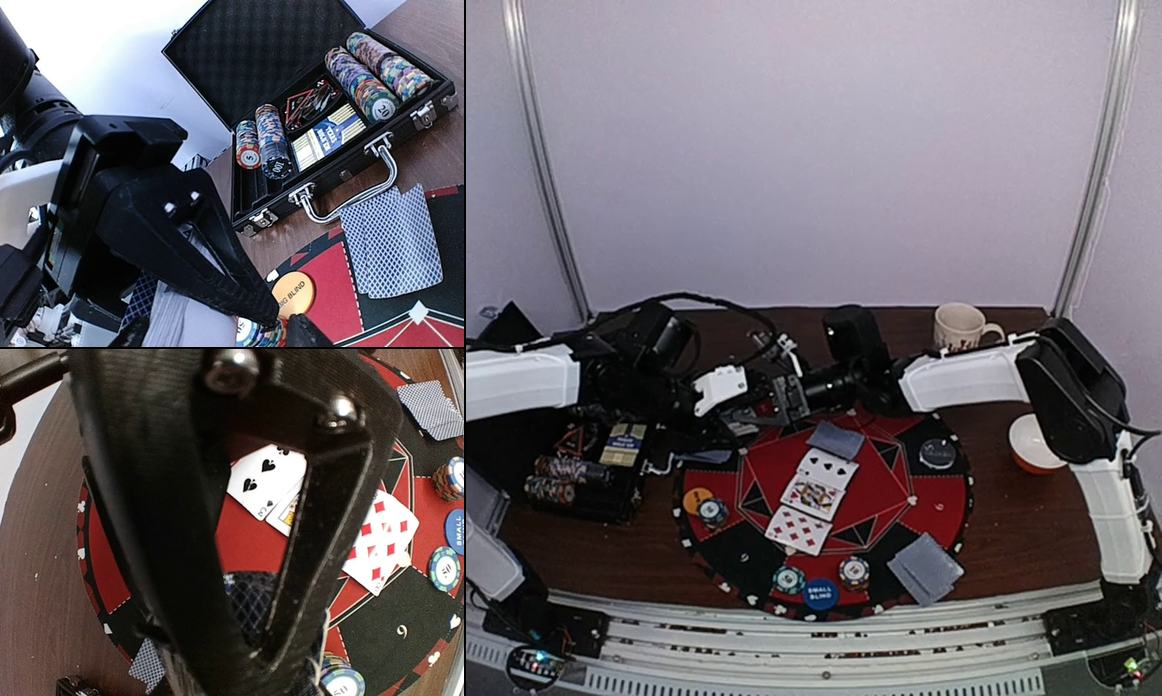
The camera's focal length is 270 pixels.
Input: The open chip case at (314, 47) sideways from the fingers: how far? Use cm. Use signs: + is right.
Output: 16
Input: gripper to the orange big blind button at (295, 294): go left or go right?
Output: right
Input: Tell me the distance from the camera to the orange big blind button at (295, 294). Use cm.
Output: 23
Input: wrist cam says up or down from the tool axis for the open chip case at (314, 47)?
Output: up
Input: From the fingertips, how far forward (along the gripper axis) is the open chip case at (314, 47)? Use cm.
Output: 36
